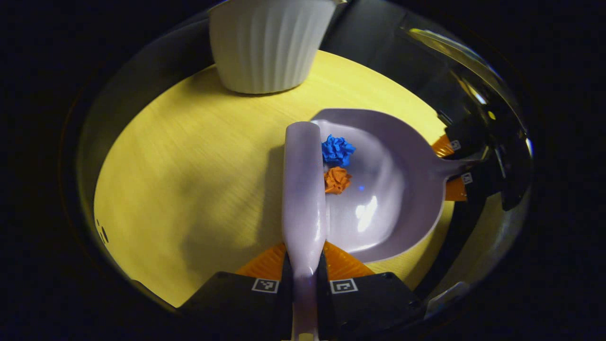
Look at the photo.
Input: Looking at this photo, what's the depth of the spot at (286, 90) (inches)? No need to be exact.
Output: Roughly 11 inches.
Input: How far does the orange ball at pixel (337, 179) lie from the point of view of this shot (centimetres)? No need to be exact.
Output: Roughly 16 centimetres.
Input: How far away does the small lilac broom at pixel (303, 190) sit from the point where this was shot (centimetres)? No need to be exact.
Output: Roughly 12 centimetres.
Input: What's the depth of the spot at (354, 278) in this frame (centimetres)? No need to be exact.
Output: Roughly 7 centimetres.
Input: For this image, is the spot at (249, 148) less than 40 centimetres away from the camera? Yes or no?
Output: Yes.
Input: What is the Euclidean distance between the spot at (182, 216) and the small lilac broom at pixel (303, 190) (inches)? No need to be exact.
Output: Roughly 8 inches.
